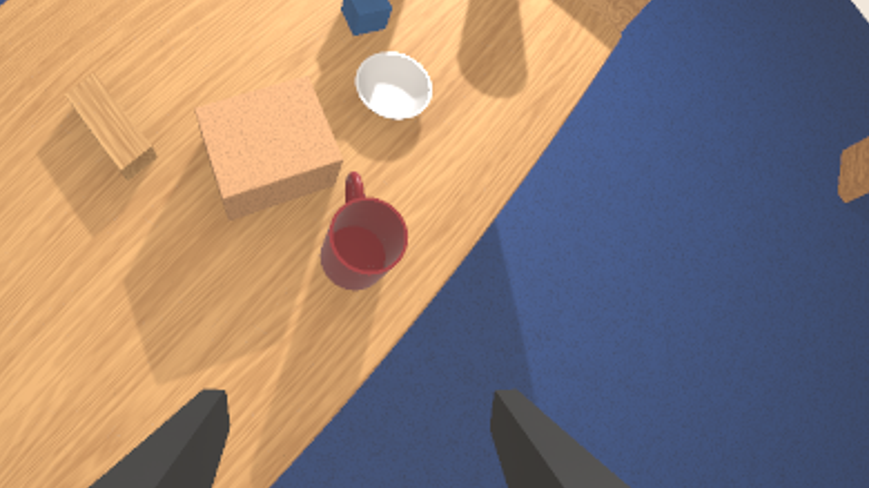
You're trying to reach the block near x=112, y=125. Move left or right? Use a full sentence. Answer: Measured against the claw, the block near x=112, y=125 lies left.
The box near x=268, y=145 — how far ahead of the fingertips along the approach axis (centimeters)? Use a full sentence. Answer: The forward offset of the box near x=268, y=145 from the gripper's fingertips along the approach axis is 33.2 centimeters.
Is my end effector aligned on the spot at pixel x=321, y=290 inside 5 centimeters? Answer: no
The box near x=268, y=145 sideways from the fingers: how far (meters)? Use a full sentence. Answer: The off-center distance of the box near x=268, y=145 from the gripper centerline is 0.084 meters to the left.
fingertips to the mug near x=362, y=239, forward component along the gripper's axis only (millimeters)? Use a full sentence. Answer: The remaining forward travel before the fingers are even with the mug near x=362, y=239 is 373 millimeters.
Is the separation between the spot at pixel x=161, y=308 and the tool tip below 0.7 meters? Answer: yes
